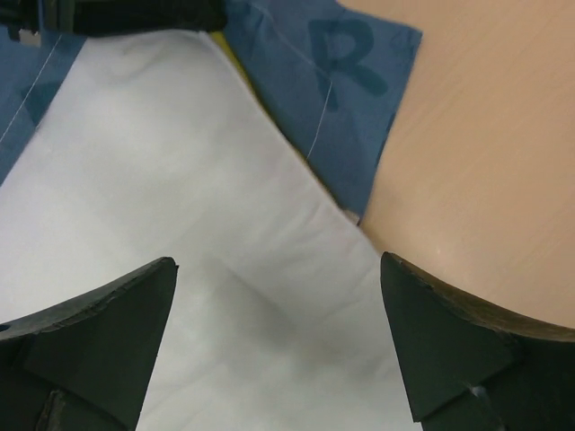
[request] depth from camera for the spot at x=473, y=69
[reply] Approx. 0.217 meters.
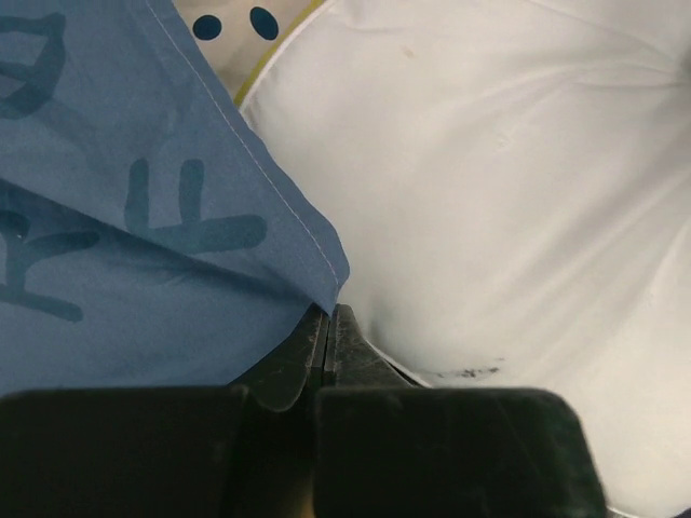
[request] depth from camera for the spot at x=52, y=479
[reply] Approx. 0.030 meters.
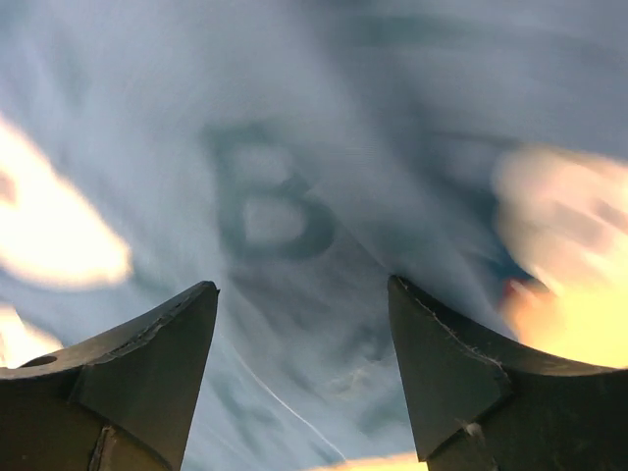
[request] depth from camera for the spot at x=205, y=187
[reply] Approx. 0.145 meters.
